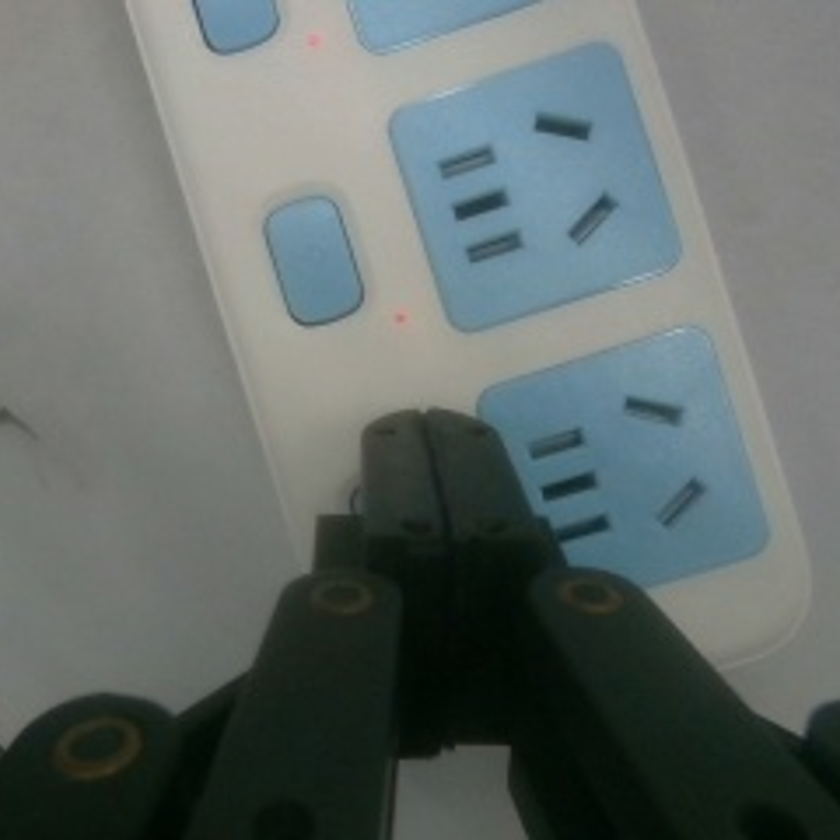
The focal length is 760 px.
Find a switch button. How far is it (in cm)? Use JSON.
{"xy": [313, 260], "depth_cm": 10.9}
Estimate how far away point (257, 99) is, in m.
0.109
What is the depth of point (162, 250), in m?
0.138
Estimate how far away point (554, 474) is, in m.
0.108
